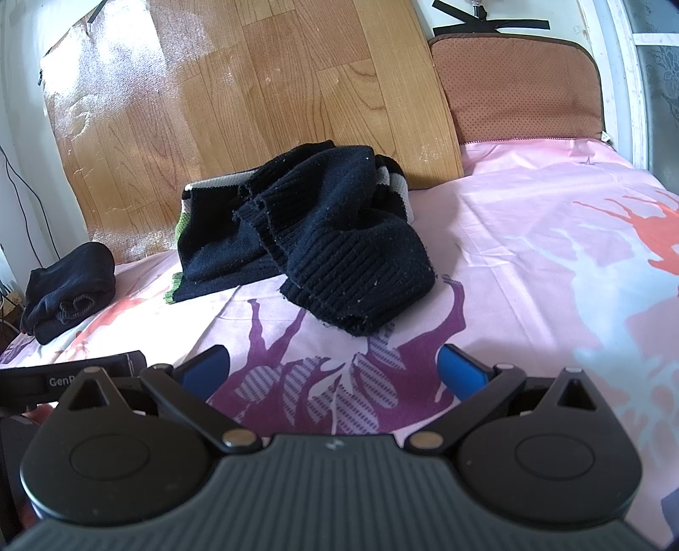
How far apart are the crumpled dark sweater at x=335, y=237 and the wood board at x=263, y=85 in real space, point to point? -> Approximately 15.2 inches.
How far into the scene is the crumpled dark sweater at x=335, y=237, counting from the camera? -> I'd estimate 8.9 inches.
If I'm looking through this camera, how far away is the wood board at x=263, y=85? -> Around 18.1 inches.
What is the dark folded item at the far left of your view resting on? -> It is resting on the patterned pink sheet.
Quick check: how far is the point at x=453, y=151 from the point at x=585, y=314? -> Looks like 14.8 inches.
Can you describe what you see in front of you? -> I see dark knitted clothing lying on a bed with a pink and purple deer-patterned sheet, with a wood-grain panel and a brown padded piece behind it and my black gripper in the foreground.
